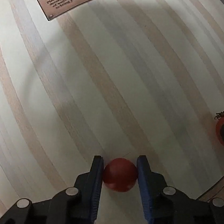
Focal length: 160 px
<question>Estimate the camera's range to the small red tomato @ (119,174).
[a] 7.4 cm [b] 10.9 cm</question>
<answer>[b]</answer>
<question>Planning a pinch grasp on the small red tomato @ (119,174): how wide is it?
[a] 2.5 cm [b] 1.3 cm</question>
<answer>[a]</answer>
